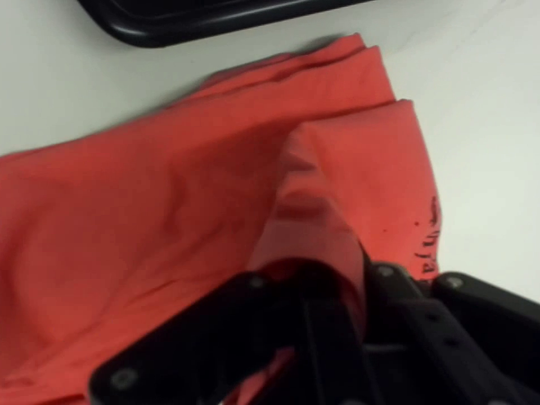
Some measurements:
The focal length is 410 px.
Q1. I need to know if the grill pan at pixel 223,23 is closer than 170 millimeters to the camera.
[A] No
[B] Yes
A1. [A] No

Q2. I'd like the distance from the camera to the shirt at pixel 138,225.
[A] 233 millimeters
[B] 57 millimeters
[C] 468 millimeters
[D] 116 millimeters
A2. [A] 233 millimeters

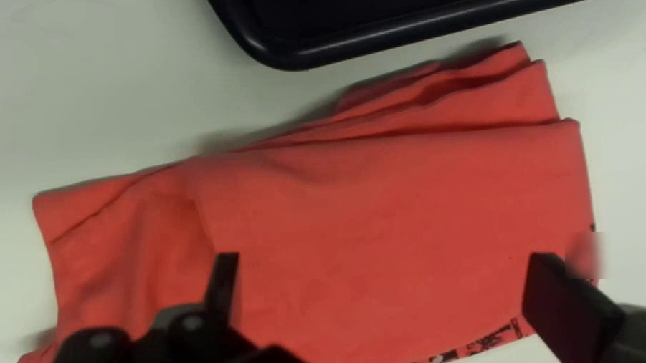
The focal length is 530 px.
Q3. I need to know if the shirt at pixel 389,205 is closer than 700 millimeters to the camera.
[A] No
[B] Yes
A3. [B] Yes

Q4. I'd like the distance from the camera to the spot at pixel 239,6.
[A] 258 millimeters
[B] 507 millimeters
[C] 711 millimeters
[D] 362 millimeters
A4. [A] 258 millimeters

